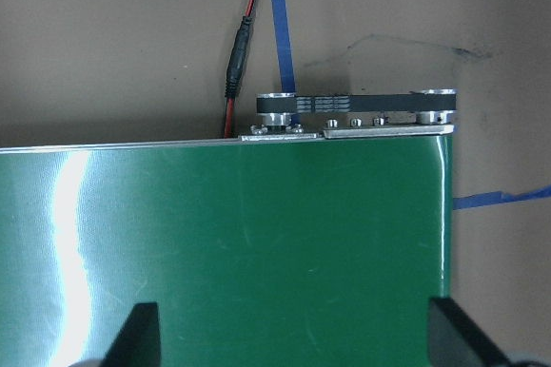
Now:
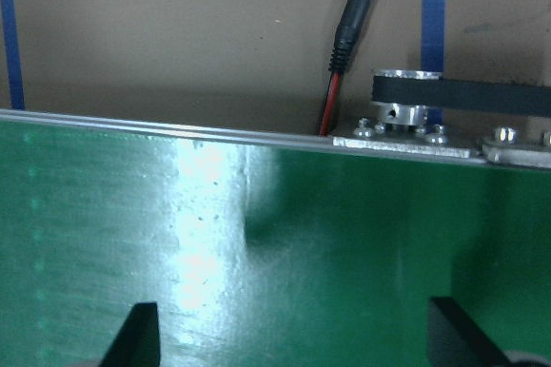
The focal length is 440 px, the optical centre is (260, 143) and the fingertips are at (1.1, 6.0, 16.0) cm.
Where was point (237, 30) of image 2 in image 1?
[155, 74]
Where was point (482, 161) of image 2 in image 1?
[322, 138]
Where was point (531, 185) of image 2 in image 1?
[349, 149]
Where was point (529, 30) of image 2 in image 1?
[339, 63]
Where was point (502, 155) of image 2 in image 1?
[332, 133]
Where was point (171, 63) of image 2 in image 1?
[105, 101]
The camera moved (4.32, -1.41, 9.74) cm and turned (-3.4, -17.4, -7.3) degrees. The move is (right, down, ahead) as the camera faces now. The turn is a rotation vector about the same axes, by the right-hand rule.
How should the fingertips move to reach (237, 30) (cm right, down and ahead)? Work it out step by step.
Same point in image 1: (155, 74)
Lens distortion: small
With the camera's turn undone = (155, 74) rotated by (3.4, 17.4, 7.3) degrees = (301, 44)
Shift in x = 301 - 237 = 64 px
Pixels from centre = 301 - 260 = 41 px
Depth = (focal length · move right - pixels from centre · move ahead) / shift = (440 · 4.32 - 41 · 9.74) / 64 = (1900.8 - 399.34) / 64 = 1501.46 / 64 = 23.5 cm
Right of the camera = (x - centre x) · depth / focal length = (237 - 260) · 23.5 / 440 = -1.2 cm
Down from the camera = (y - centre y) · depth / focal length = (30 - 143) · 23.5 / 440 = -6.0 cm
From the fingertips = (right, down, depth) - fingertips = (-1.2, -6.0, 23.5) - (1.1, 6.0, 16.0) = (-2.3, -12.0, 7.5) cm
Between the fingers? no
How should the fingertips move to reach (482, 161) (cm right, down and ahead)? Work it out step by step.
Same point in image 1: (322, 138)
Lens distortion: small
With the camera's turn undone = (322, 138) rotated by (3.4, 17.4, 7.3) degrees = (471, 128)
Shift in y = 128 - 161 = -33 px
Pixels from centre = 128 - 143 = -15 px
Depth = (focal length · move down - pixels from centre · move ahead) / shift = (440 · (-1.41) - (-15) · 9.74) / (-33) = (-620.4 - (-146.1)) / (-33) = -474.3 / (-33) = 14.4 cm
Right of the camera = (x - centre x) · depth / focal length = (482 - 260) · 14.4 / 440 = 7.3 cm
Down from the camera = (y - centre y) · depth / focal length = (161 - 143) · 14.4 / 440 = 0.6 cm
From the fingertips = (right, down, depth) - fingertips = (7.3, 0.6, 14.4) - (1.1, 6.0, 16.0) = (6.2, -5.4, -1.6) cm
Between the fingers? no
